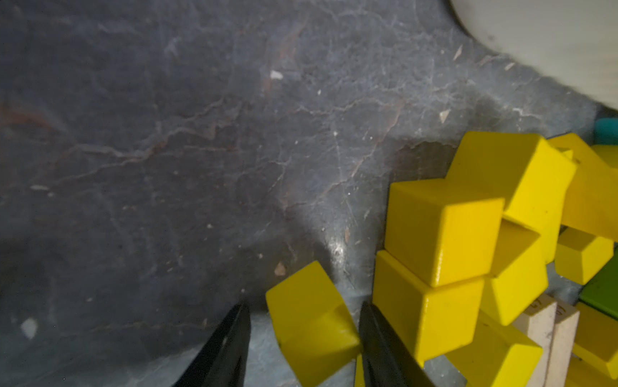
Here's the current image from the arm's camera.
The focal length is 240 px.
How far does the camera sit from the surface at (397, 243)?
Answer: 4.1 inches, roughly.
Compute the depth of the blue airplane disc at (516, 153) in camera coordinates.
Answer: I can't find the blue airplane disc in this picture.
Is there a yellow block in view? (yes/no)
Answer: yes
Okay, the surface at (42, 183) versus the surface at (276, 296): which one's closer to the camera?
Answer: The surface at (42, 183) is in front.
